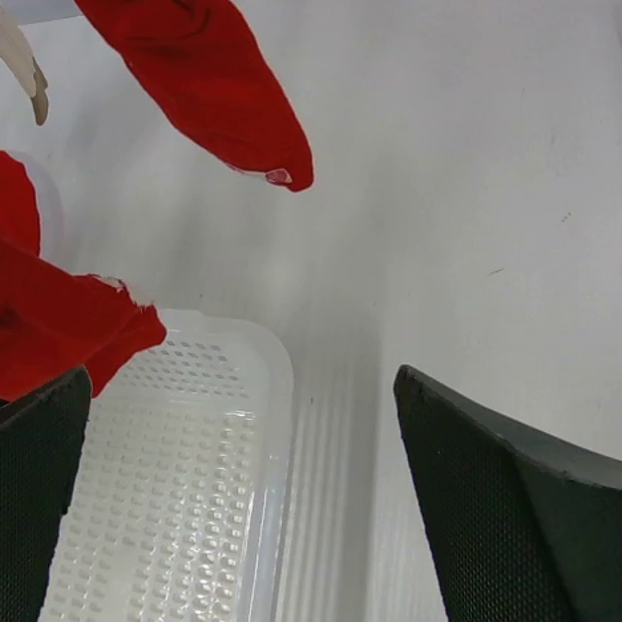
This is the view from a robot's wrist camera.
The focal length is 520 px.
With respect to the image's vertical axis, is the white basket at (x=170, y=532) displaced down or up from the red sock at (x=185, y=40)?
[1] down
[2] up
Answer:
1
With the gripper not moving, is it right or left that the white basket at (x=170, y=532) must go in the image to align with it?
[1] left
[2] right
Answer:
2
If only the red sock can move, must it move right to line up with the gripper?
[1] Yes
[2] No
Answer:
1
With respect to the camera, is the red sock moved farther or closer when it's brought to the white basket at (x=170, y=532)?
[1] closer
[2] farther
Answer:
2
